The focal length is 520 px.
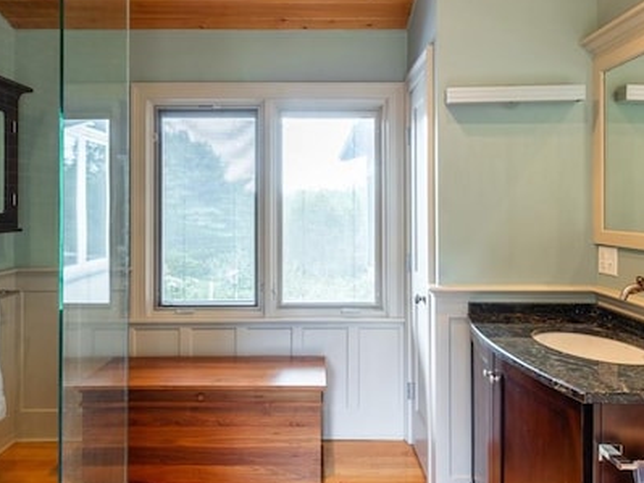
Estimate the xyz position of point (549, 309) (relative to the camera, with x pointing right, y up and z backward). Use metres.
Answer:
(1.01, -0.30, -2.30)

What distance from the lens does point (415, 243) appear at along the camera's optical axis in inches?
116

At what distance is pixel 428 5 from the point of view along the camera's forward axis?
2.51 m

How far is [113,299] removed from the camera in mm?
2241

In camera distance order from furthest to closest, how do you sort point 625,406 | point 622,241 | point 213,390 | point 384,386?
point 384,386, point 213,390, point 622,241, point 625,406

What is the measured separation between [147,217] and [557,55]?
2396 millimetres

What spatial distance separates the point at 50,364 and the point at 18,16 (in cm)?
169

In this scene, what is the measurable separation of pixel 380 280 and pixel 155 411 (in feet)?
4.86

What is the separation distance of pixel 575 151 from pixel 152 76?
7.95 feet

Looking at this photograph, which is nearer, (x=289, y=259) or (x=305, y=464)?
(x=305, y=464)

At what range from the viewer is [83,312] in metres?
2.03

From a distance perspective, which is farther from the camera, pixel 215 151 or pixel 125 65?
pixel 215 151

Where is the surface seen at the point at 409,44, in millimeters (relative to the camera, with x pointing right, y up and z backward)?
(523, 1182, -3116)

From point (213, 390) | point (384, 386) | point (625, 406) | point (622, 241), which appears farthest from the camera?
point (384, 386)

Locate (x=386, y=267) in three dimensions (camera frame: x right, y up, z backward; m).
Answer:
(0.40, -0.16, -3.20)

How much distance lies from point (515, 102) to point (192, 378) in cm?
208

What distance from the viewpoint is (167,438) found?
2635 millimetres

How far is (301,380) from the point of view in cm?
272

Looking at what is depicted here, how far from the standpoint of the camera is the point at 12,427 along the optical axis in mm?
2565

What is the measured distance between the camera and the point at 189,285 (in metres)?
3.27

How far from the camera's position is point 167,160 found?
10.6 ft

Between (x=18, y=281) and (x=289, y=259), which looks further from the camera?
(x=289, y=259)

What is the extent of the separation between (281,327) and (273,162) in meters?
1.02
